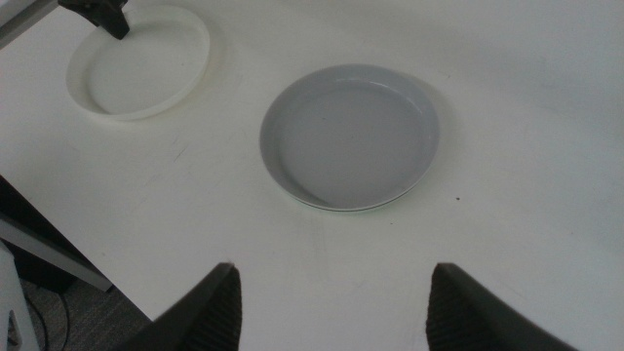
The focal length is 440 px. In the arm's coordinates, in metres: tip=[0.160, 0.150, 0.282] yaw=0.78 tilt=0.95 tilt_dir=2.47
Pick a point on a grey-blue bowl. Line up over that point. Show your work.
Grey-blue bowl: pixel (348, 136)
Going straight down, the gripper lands: below the image
Error right in the image ≈ -0.011 m
Error up in the image ≈ 0.255 m
Image right, in the arm's axes = (cos(yaw), sin(yaw)) = (cos(0.78), sin(0.78)) = (0.711, 0.703)
Image up, in the arm's axes = (-sin(yaw), cos(yaw)) = (-0.703, 0.711)
Move = error right × image right + error up × image up = -0.011 × (0.711, 0.703) + 0.255 × (-0.703, 0.711) = (-0.187, 0.174) m
Goal = tip + move = (0.160, 0.150) + (-0.187, 0.174) = (-0.027, 0.324) m
Distance to move = √((-0.187)² + 0.174²) = 0.255 m
Lined up already (within 0.02 m)? 0.255 ≥ 0.02, so no
